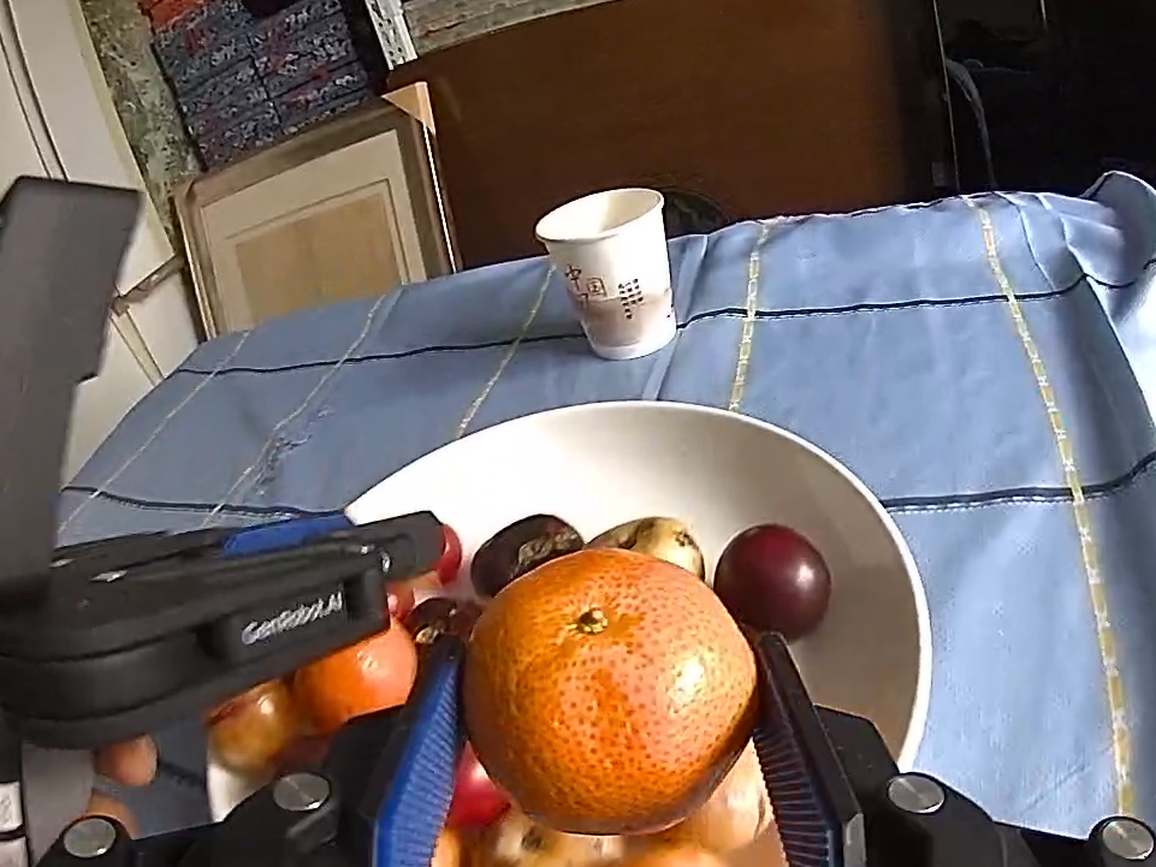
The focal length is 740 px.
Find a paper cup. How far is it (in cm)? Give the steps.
Location: (615, 272)
Edges: (561, 281), (670, 268)
Size in the image = sqrt((670 - 561)^2 + (281 - 268)^2) = 110 px
True size ≈ 6.1 cm
Distance = focal length * true size / size in the image = 740 * 6.1 / 110 = 41.0 cm
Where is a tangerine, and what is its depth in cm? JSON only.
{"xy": [609, 689], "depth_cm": 10.2}
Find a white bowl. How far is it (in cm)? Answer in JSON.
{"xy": [861, 536], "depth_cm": 24.2}
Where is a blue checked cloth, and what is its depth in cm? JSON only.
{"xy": [1150, 512], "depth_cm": 23.1}
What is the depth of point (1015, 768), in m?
0.190
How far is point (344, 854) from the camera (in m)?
0.068
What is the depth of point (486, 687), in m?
0.105
